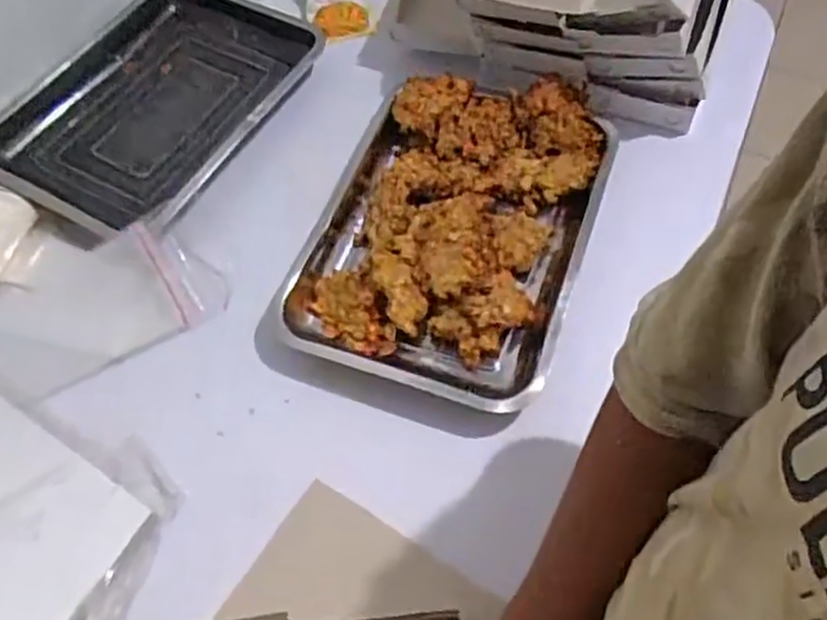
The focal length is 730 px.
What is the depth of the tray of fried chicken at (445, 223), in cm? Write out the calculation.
Edges: (558, 79), (451, 401)
Real span ≈ 34.2 cm
Span in pixels = √((558 - 451)² + (401 - 79)²) = 339 px
Depth = focal length × real span / span in pixels = 730 × 34.2 / 339 = 73.6 cm
